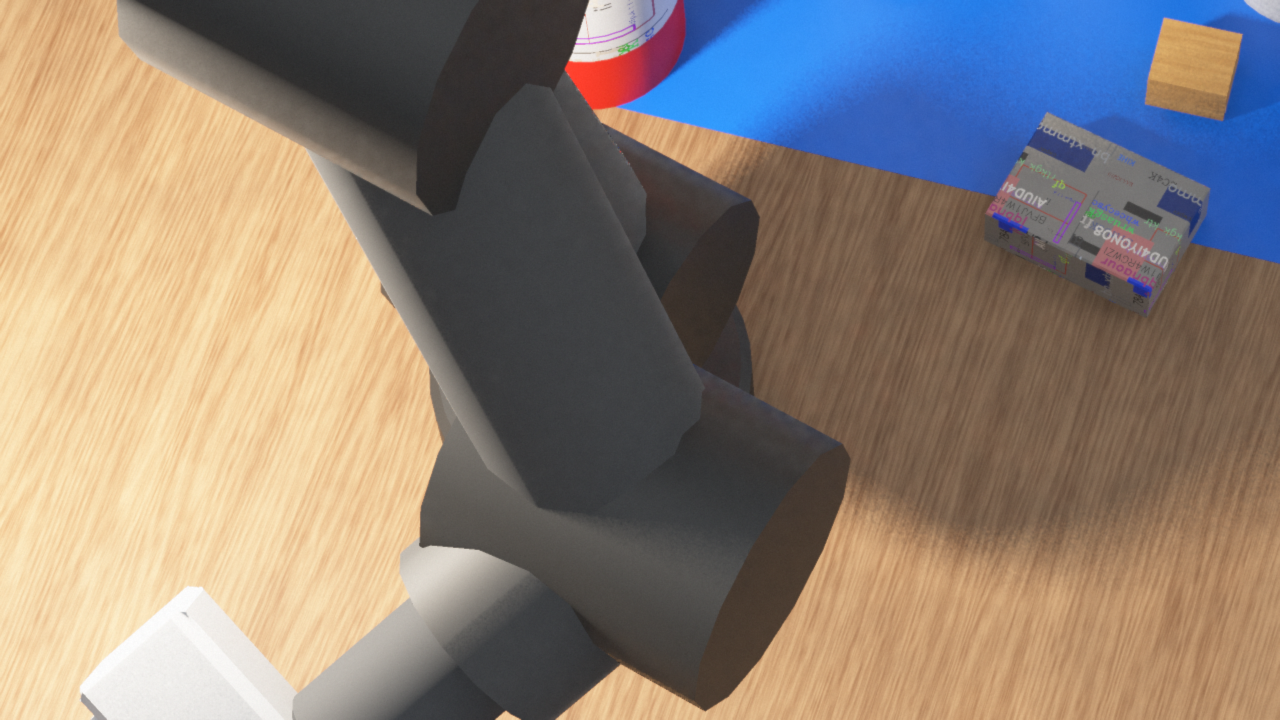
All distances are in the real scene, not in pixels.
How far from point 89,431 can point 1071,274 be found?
1.300ft

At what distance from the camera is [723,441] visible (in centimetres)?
122.2

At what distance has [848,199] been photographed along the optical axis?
158.6 centimetres

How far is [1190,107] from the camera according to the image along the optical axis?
5.210 feet

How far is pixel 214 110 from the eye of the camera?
162.2cm

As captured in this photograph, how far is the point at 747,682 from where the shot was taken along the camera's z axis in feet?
4.922

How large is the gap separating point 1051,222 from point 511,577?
0.393 meters

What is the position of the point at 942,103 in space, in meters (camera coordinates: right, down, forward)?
(0.124, -0.105, 1.602)

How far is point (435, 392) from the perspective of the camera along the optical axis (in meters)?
1.524

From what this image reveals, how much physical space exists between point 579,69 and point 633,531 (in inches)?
15.96

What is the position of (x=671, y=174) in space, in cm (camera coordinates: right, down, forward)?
(1.1, -6.7, 140.8)

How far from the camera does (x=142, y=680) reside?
1.271 m

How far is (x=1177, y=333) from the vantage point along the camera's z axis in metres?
1.552

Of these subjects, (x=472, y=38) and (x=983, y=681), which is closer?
(x=472, y=38)

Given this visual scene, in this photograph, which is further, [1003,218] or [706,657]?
[1003,218]

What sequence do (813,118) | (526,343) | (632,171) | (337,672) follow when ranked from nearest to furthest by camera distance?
(526,343)
(337,672)
(632,171)
(813,118)

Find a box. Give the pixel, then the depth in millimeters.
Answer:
[1096, 214], 1549 millimeters

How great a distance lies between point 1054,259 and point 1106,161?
0.045m
